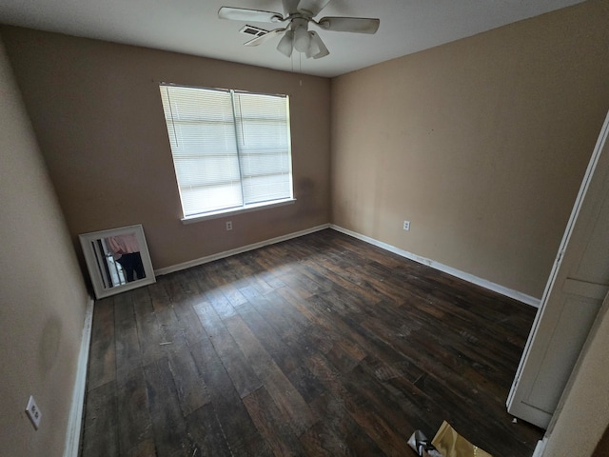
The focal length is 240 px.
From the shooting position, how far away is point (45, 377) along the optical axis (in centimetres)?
118

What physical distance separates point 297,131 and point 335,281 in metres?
2.29

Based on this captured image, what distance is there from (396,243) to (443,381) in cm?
203

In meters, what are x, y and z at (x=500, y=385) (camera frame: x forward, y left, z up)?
(1.53, -1.24, -0.99)

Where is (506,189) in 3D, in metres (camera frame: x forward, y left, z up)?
(2.27, -1.89, 0.36)

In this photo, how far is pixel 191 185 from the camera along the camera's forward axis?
296 centimetres

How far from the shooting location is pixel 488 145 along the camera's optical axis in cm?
231

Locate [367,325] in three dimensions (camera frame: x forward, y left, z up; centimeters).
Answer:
(206, -54, -82)

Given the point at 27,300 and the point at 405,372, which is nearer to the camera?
the point at 27,300

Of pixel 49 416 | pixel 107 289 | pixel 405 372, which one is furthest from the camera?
pixel 107 289

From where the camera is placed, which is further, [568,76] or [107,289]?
[107,289]

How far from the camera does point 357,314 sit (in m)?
2.19

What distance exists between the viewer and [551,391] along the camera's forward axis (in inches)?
48.4

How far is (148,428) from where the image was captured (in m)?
1.34

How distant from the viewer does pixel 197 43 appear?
2.31 meters

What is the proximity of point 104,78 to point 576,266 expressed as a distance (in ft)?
11.9

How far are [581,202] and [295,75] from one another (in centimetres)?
341

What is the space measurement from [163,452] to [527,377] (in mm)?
1921

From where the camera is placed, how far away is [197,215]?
120 inches

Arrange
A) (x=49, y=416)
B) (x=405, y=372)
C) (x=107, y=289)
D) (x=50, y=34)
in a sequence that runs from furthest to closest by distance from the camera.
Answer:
(x=107, y=289), (x=50, y=34), (x=405, y=372), (x=49, y=416)

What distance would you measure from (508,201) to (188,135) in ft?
11.1

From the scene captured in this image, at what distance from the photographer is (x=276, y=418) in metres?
1.38

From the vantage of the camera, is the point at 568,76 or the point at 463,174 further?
the point at 463,174
